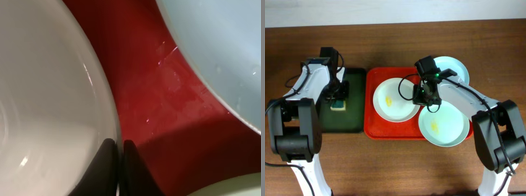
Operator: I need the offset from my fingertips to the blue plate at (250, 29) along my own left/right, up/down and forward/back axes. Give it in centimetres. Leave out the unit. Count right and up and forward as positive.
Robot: [4.7, 4.8, 0.8]
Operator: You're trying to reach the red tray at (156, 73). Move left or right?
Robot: right
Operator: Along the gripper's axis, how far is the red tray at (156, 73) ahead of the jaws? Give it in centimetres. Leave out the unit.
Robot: 1.8
